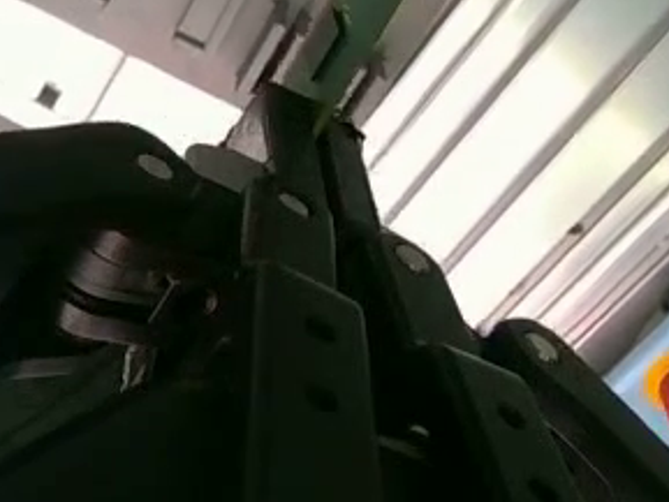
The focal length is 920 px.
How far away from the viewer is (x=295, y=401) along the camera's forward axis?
0.082m

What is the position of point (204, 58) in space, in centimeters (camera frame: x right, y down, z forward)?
(-5.4, -8.0, 37.3)

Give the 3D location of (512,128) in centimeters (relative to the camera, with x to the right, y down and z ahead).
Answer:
(7.7, -5.4, 41.1)

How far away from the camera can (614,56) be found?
1.293 ft

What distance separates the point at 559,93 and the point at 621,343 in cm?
14.3

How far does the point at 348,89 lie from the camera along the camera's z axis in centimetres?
16.4

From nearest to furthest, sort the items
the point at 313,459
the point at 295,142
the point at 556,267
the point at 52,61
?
the point at 313,459 < the point at 295,142 < the point at 52,61 < the point at 556,267

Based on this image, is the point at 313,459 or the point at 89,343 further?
the point at 89,343

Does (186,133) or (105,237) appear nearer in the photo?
(105,237)

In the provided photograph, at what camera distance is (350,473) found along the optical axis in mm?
78

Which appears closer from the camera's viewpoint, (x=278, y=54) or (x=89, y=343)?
(x=89, y=343)

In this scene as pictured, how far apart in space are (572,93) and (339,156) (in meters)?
0.279

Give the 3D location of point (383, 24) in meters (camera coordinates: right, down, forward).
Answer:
(0.008, -0.040, 0.163)

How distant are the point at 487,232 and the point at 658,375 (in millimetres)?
99

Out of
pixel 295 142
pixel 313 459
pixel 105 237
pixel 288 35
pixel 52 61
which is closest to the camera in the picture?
pixel 313 459

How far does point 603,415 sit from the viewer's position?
11.6cm

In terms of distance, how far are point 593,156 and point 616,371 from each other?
10.1 cm

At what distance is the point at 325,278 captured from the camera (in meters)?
0.112

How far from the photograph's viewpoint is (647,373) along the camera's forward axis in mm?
433

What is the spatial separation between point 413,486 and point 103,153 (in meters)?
0.052

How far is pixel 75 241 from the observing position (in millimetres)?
103

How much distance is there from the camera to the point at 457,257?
1.466 ft
